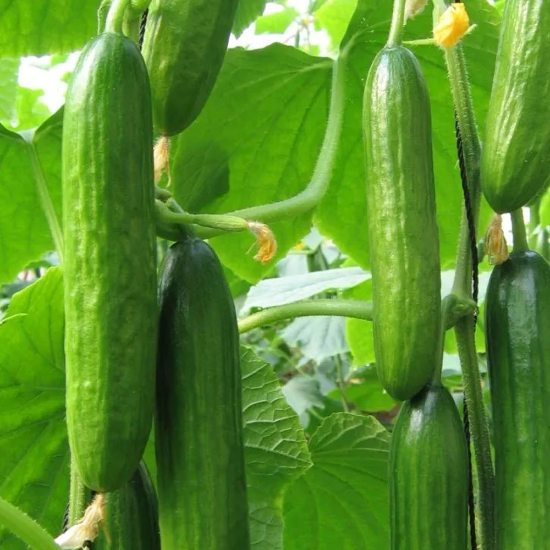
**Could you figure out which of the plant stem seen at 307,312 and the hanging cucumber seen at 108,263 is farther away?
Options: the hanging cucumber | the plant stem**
the plant stem

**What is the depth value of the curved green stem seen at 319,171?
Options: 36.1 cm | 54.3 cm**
54.3 cm

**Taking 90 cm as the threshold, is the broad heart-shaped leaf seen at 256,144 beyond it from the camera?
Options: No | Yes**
No

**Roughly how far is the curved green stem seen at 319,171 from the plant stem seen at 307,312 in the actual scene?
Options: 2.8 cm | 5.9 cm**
5.9 cm

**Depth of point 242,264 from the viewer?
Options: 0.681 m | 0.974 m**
0.681 m

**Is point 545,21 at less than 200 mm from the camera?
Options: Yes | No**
No

